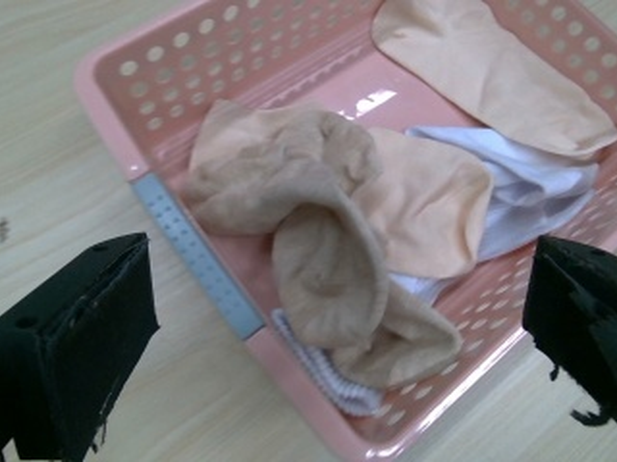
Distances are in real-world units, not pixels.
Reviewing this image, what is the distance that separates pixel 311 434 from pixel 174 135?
0.634ft

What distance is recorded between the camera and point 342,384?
193 mm

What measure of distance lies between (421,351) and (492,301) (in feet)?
0.183

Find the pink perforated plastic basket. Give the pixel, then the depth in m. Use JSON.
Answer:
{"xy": [182, 66], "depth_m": 0.222}

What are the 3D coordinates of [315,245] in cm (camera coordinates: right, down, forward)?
(0.3, 0.7, 20.0)

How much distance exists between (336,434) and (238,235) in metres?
0.131

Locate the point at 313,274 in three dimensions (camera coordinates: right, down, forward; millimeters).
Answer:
(2, 21, 200)

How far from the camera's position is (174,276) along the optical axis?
243mm

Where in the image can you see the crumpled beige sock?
(307, 210)

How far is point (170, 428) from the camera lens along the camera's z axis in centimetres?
22.0

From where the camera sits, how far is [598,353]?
0.239 feet

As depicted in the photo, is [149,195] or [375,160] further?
[375,160]

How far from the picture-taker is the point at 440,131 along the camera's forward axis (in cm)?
26.7

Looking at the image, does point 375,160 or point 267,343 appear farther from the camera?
point 375,160

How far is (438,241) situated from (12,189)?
0.254 meters

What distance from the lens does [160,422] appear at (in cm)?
22.0

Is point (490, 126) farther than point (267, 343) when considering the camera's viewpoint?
Yes

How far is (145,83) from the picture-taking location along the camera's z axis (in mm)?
215

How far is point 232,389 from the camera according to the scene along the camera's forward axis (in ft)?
0.748
